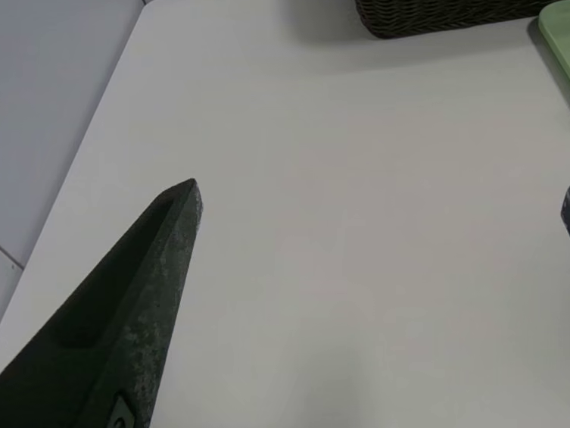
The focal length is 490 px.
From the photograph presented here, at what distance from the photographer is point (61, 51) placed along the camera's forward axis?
455mm

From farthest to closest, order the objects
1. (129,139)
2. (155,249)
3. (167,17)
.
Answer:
(167,17) > (129,139) > (155,249)

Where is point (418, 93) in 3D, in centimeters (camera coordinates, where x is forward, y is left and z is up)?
(40.8, -11.6, 10.4)

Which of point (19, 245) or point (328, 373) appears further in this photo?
point (19, 245)

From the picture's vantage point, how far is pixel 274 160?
39.2 centimetres

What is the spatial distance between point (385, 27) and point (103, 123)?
0.28 metres

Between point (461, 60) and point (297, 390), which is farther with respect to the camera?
point (461, 60)

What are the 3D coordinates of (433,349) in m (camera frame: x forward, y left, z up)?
(0.262, -0.083, -0.075)

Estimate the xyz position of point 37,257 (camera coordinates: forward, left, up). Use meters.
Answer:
(0.377, 0.177, -0.032)

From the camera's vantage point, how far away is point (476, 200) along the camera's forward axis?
32.1 cm

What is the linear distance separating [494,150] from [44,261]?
0.34 metres

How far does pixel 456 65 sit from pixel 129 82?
1.058 ft

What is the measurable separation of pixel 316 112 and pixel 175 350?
0.741ft

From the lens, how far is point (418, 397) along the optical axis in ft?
0.81

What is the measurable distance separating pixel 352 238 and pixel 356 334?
70mm

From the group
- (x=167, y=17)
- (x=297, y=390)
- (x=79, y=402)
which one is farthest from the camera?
(x=167, y=17)

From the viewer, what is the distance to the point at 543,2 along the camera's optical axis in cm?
43.6

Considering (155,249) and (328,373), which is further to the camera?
(328,373)

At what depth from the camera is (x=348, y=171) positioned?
365 millimetres

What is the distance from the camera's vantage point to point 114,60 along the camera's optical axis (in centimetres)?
54.8

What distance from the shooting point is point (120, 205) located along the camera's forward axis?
395 mm

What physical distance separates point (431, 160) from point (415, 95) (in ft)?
0.27

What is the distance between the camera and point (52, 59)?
1.450 ft
